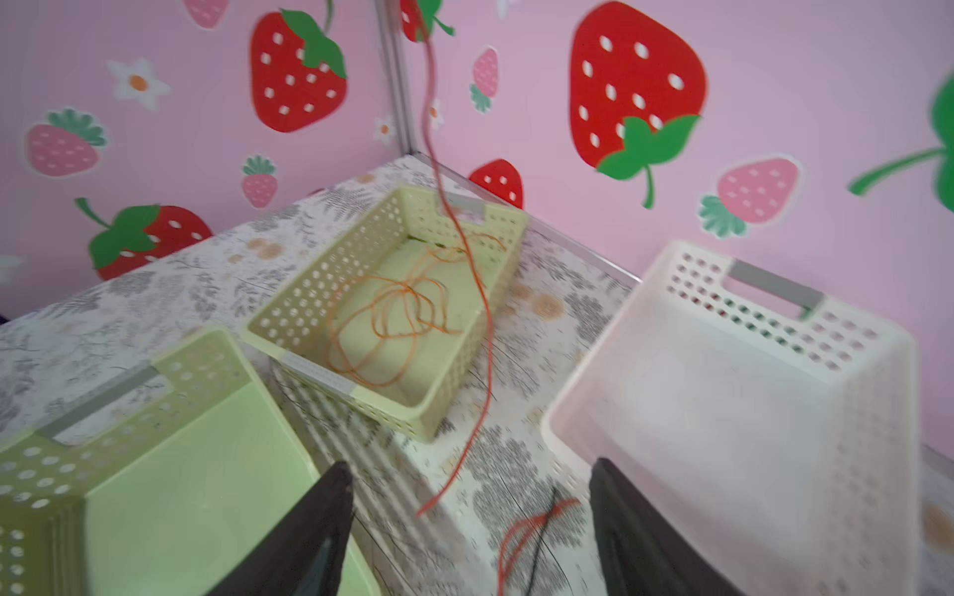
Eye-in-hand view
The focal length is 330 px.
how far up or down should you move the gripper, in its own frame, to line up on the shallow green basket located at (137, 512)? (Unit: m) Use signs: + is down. 0.208
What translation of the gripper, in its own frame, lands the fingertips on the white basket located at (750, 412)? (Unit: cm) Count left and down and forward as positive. -28.2, 16.5, 18.1
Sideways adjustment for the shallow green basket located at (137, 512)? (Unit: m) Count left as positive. 0.292
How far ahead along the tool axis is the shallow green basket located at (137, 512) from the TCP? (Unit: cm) 12.1
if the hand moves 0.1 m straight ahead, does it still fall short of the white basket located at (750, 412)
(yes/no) Yes
